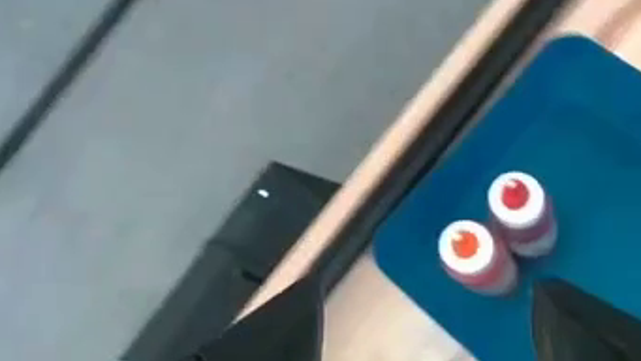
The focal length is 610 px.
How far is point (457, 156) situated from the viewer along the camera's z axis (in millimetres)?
363

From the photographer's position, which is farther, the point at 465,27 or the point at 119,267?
the point at 119,267

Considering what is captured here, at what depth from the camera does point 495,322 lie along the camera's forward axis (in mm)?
379

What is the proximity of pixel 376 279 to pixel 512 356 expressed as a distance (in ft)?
0.358

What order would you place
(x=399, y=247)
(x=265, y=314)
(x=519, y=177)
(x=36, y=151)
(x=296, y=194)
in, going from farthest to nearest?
1. (x=36, y=151)
2. (x=296, y=194)
3. (x=399, y=247)
4. (x=519, y=177)
5. (x=265, y=314)

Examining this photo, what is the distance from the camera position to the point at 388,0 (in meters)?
1.471

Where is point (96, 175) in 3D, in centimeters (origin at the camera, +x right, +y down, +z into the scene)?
(-59.3, -1.1, 168.8)

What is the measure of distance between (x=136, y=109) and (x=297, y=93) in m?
0.481

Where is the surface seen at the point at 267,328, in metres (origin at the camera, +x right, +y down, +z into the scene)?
(-0.007, 0.020, 0.083)

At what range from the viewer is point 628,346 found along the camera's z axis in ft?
0.237

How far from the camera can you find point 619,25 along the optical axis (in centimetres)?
41.0

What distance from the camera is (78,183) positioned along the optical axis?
1709 millimetres

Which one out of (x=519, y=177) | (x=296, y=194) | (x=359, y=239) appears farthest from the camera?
(x=296, y=194)

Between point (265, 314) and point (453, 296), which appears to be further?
point (453, 296)

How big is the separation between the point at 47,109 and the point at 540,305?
193.0cm

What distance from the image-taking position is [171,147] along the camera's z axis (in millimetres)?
1612

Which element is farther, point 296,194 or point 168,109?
point 168,109

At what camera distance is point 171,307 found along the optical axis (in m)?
0.899

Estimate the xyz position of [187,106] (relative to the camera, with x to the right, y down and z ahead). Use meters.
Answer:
(-0.342, -0.192, 1.629)

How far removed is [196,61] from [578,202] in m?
1.403

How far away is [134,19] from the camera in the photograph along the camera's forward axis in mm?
1795

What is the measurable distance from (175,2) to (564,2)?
148.3 cm

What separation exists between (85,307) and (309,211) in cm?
96.8
